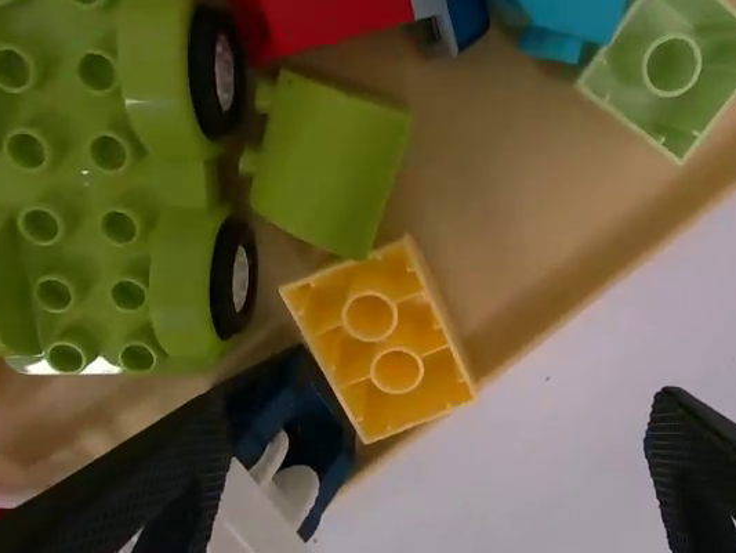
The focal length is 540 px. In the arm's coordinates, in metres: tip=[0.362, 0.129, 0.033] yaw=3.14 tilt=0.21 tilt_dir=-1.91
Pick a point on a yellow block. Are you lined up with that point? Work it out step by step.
Yellow block: at (372, 318)
Where the gripper would land: (428, 328)
Error right in the picture ≈ -0.014 m
Error up in the picture ≈ 0.002 m
Picture right, in the arm's axes = (cos(yaw), sin(yaw)) = (cos(3.14), sin(3.14)) = (-1.000, 0.002)
Picture up, in the arm's axes = (-sin(yaw), cos(yaw)) = (-0.002, -1.000)
Move = error right × picture right + error up × picture up = -0.014 × (-1.000, 0.002) + 0.002 × (-0.002, -1.000) = (0.014, -0.002) m
New position = tip + move = (0.362, 0.129) + (0.014, -0.002) = (0.376, 0.127) m
Length of the move = √(0.014² + (-0.002)²) = 0.014 m
Lined up (within 0.02 m)? 0.014 < 0.02, so yes
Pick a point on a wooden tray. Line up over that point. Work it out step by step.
Wooden tray: at (530, 199)
Where the gripper would land: (428, 328)
Error right in the picture ≈ 0.029 m
Error up in the picture ≈ 0.027 m
Picture right, in the arm's axes = (cos(yaw), sin(yaw)) = (cos(3.14), sin(3.14)) = (-1.000, 0.002)
Picture up, in the arm's axes = (-sin(yaw), cos(yaw)) = (-0.002, -1.000)
Move = error right × picture right + error up × picture up = 0.029 × (-1.000, 0.002) + 0.027 × (-0.002, -1.000) = (-0.029, -0.027) m
New position = tip + move = (0.362, 0.129) + (-0.029, -0.027) = (0.333, 0.102) m
Length of the move = √((-0.029)² + (-0.027)²) = 0.040 m
Already lined up (within 0.02 m)? 0.040 ≥ 0.02, so no
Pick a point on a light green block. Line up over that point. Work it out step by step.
Light green block: at (684, 51)
Where the gripper would land: (428, 328)
Error right in the picture ≈ 0.056 m
Error up in the picture ≈ 0.063 m
Picture right, in the arm's axes = (cos(yaw), sin(yaw)) = (cos(3.14), sin(3.14)) = (-1.000, 0.002)
Picture up, in the arm's axes = (-sin(yaw), cos(yaw)) = (-0.002, -1.000)
Move = error right × picture right + error up × picture up = 0.056 × (-1.000, 0.002) + 0.063 × (-0.002, -1.000) = (-0.056, -0.063) m
New position = tip + move = (0.362, 0.129) + (-0.056, -0.063) = (0.306, 0.066) m
Length of the move = √((-0.056)² + (-0.063)²) = 0.084 m
Already lined up (within 0.02 m)? 0.084 ≥ 0.02, so no
